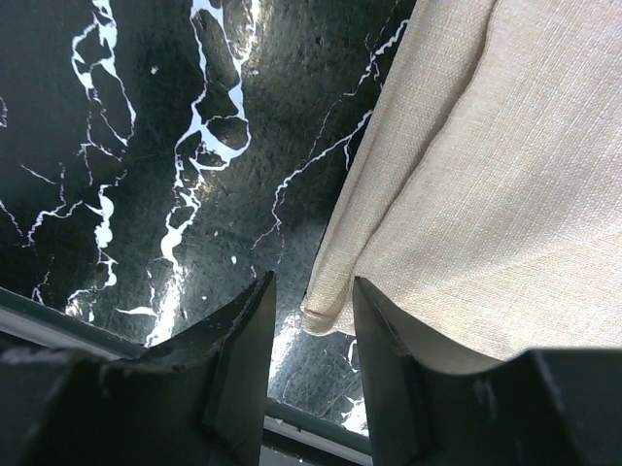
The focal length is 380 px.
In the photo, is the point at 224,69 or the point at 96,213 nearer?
the point at 224,69

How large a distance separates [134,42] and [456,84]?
0.388ft

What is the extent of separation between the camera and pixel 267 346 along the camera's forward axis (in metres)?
0.135

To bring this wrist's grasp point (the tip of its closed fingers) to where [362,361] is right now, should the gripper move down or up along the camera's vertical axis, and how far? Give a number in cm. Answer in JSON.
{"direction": "down", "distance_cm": 2.2}

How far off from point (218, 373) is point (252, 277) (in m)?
0.113

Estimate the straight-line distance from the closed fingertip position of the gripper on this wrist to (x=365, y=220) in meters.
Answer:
0.034

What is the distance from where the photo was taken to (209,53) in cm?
13.9

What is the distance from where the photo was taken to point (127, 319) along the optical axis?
0.207 m

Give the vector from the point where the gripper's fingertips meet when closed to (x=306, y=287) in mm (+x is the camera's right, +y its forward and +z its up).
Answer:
(-2, 33, -5)

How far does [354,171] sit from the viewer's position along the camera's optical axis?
150mm

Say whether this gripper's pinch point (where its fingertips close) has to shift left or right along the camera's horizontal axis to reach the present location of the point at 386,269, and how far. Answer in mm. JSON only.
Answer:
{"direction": "right", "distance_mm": 32}

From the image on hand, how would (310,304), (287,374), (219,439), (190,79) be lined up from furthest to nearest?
1. (287,374)
2. (310,304)
3. (190,79)
4. (219,439)

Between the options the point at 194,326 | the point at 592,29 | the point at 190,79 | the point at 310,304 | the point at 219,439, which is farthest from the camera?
the point at 310,304

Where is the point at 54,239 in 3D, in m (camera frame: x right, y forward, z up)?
(-0.129, 0.187, -0.001)

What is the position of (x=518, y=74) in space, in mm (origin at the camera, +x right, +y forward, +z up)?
(69, 128, 55)

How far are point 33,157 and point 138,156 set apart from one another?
0.166ft

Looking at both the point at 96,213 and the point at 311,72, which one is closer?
the point at 311,72

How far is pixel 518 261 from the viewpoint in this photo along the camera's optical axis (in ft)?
0.511

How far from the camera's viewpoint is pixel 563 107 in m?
0.130

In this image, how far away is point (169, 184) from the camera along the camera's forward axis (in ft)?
0.542

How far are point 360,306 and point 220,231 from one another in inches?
3.00

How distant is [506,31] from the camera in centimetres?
12.3

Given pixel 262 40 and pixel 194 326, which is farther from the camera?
pixel 262 40

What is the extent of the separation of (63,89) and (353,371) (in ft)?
0.613

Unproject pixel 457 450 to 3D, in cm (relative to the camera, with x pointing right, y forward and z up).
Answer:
(2.0, 5.2, -2.9)

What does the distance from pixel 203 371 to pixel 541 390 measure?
49 mm

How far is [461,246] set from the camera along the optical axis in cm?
15.3
